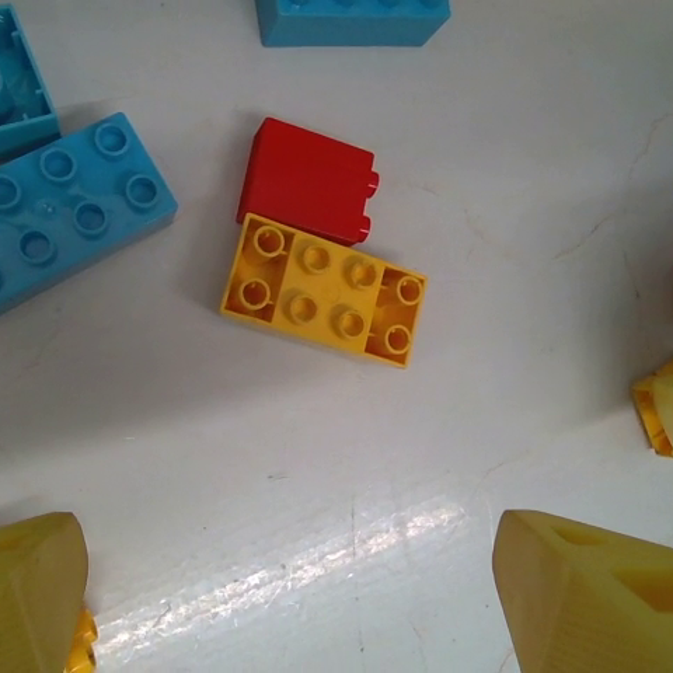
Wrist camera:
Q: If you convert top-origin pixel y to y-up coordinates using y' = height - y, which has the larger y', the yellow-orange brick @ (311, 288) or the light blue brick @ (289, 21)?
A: the light blue brick
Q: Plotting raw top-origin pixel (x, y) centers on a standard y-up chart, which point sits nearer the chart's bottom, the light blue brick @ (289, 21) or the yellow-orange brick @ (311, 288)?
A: the light blue brick
